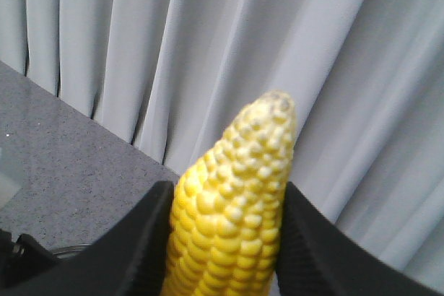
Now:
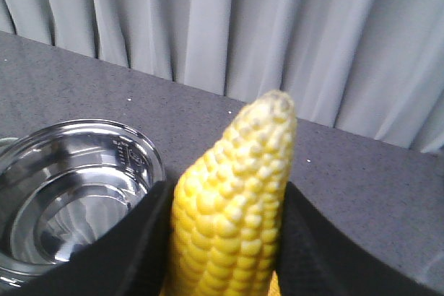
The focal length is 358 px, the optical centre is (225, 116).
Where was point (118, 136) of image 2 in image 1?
hidden
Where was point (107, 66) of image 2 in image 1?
[140, 157]
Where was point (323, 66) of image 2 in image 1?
[383, 233]
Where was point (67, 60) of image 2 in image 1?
[102, 140]
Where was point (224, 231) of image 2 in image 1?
moved
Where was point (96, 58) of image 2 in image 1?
[132, 144]
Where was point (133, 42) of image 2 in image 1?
[176, 141]
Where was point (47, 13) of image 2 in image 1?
[97, 88]
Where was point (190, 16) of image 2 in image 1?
hidden
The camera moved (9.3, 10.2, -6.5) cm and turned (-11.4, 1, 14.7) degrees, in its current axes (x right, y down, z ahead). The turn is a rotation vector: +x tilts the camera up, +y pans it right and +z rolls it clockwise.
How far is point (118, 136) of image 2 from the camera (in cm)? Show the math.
In image 1: hidden, so can't triangulate
Depth by eye ≈ 54.5 cm
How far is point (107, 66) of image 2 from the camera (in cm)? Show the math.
In image 1: (140, 157)
Lens distortion: small
Corrected for the turn = (140, 157) rotated by (11.4, -1, -14.7) degrees = (138, 107)
Parallax in y = 107 - 66 = 41 px
Pixels from centre = 107 - 116 = -9 px
Depth = (focal length · move down - pixels from centre · move ahead) / parallax = (358 · 10.2 - (-9) · (-6.5)) / 41 = (3651.6 - 58.5) / 41 = 3593.1 / 41 = 87.6 cm
